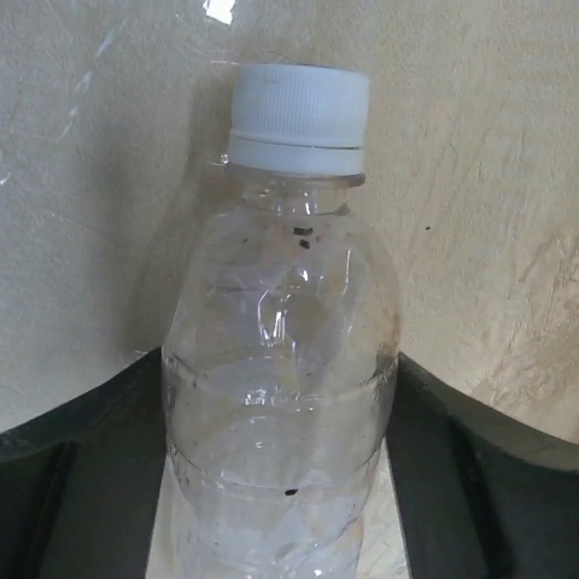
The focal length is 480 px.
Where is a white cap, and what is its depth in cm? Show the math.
Position in the image: (299, 115)
Endpoints: (232, 114), (364, 125)
Span in the image = √((364 − 232)² + (125 − 114)²) = 132 px
True span ≈ 2.9 cm
Distance from the camera = focal length × true span / span in the image = 480 × 2.9 / 132 = 10.5 cm
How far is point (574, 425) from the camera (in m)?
0.242
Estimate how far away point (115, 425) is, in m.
0.092
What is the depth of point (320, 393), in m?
0.109
